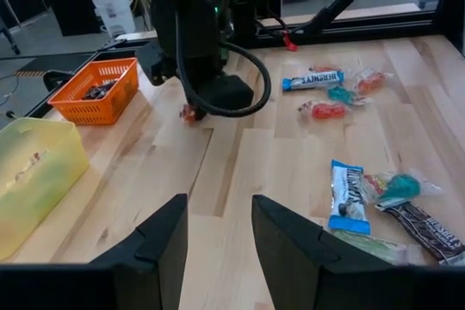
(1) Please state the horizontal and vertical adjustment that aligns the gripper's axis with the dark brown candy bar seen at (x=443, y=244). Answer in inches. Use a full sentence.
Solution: The alignment correction needed for the dark brown candy bar seen at (x=443, y=244) in the end effector's frame is 7.6 inches right and 3.5 inches down.
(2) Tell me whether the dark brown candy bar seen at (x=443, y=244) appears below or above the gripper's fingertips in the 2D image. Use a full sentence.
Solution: In the 2D image, the dark brown candy bar seen at (x=443, y=244) is below the gripper's fingertips.
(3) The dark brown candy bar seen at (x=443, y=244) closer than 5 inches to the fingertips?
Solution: no
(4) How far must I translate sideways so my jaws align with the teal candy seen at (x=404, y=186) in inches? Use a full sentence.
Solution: Measured sideways from the fingers, the position of the teal candy seen at (x=404, y=186) is 7.7 inches right.
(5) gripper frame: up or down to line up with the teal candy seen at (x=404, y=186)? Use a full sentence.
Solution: In the gripper's own frame, pointing straight at the teal candy seen at (x=404, y=186) requires the gripper to move down.
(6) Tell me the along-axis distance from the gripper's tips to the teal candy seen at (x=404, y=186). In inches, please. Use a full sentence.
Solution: The axial distance from the jaws to the teal candy seen at (x=404, y=186) is 6.0 inches.
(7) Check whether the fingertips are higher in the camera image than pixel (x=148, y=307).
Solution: Yes.
